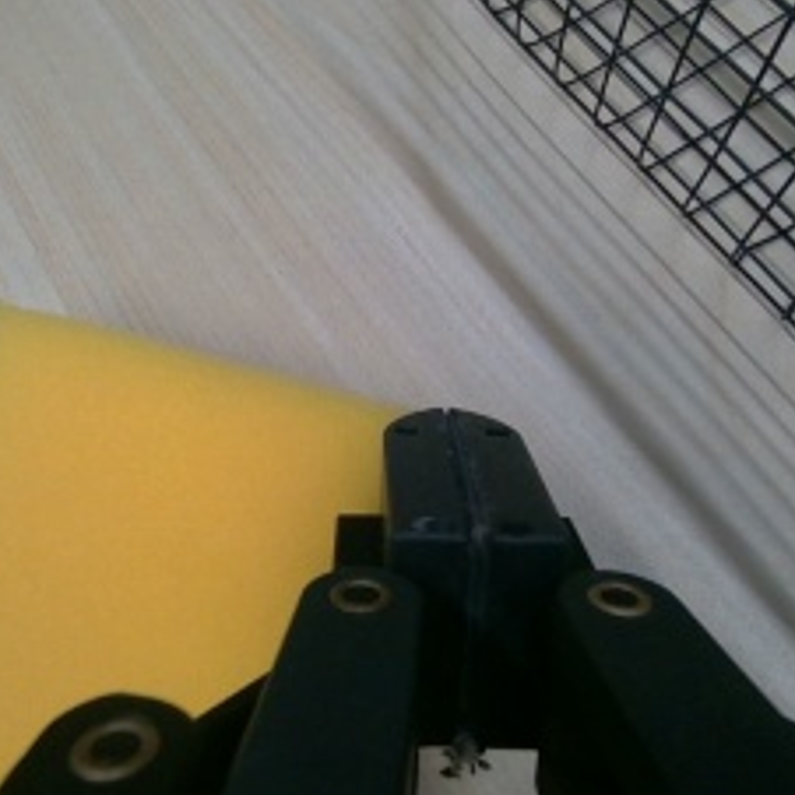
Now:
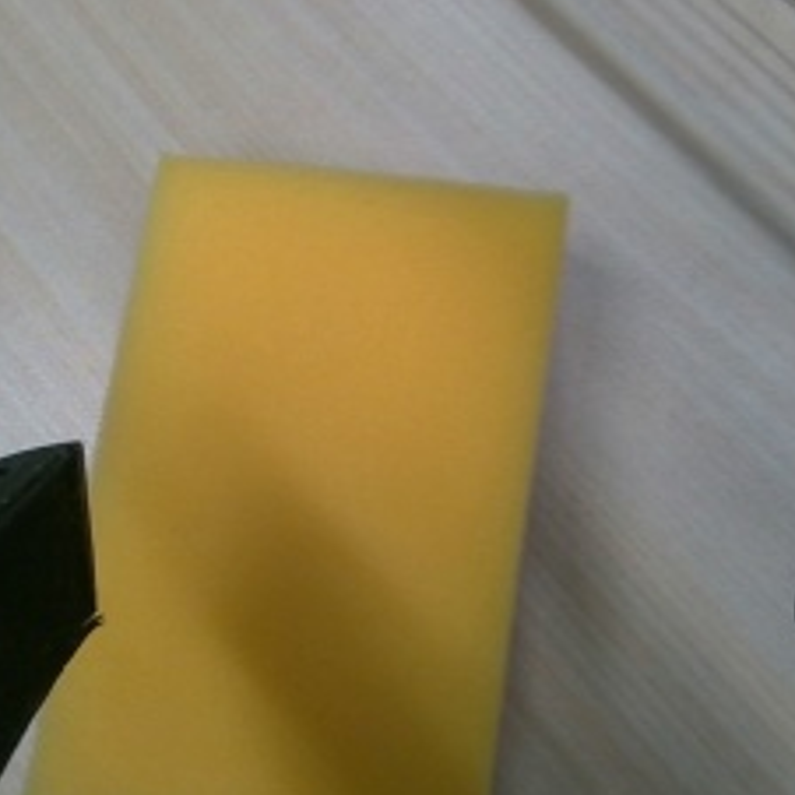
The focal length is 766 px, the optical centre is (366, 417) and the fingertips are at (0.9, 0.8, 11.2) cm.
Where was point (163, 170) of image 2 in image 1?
out of view
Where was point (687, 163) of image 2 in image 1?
[580, 386]
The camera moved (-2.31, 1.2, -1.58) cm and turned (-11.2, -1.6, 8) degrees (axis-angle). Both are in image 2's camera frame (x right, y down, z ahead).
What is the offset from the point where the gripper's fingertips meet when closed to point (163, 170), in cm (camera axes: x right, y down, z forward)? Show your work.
Match in image 1: out of view, so can't triangulate
Depth ≈ 13.0 cm
Right of the camera = (x - centre x) · depth / focal length = (163 - 366) · 13.0 / 766 = -3.4 cm
Down from the camera = (y - centre y) · depth / focal length = (170 - 417) · 13.0 / 766 = -4.2 cm
From the fingertips = (right, down, depth) - fingertips = (-3.4, -4.2, 13.0) - (0.9, 0.8, 11.2) = (-4.3, -5.0, 1.8) cm
If I closed now, would that point be between the fingertips? no
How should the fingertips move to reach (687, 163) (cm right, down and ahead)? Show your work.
Match in image 1: (580, 386)
Lens distortion: small
With the camera's turn undone = (580, 386) rotated by (11.2, 1.6, -8) degrees = (593, 200)
Parallax in x = 593 - 687 = -94 px
Pixels from centre = 593 - 366 = 227 px
Depth = (focal length · move right - pixels from centre · move ahead) / parallax = (766 · (-2.31) - 227 · (-1.58)) / (-94) = (-1769.46 - (-358.66)) / (-94) = -1410.8 / (-94) = 15.0 cm
Right of the camera = (x - centre x) · depth / focal length = (687 - 366) · 15.0 / 766 = 6.3 cm
Down from the camera = (y - centre y) · depth / focal length = (163 - 417) · 15.0 / 766 = -5.0 cm
From the fingertips = (right, down, depth) - fingertips = (6.3, -5.0, 15.0) - (0.9, 0.8, 11.2) = (5.4, -5.8, 3.8) cm
If I closed now, would that point be between the fingertips? no
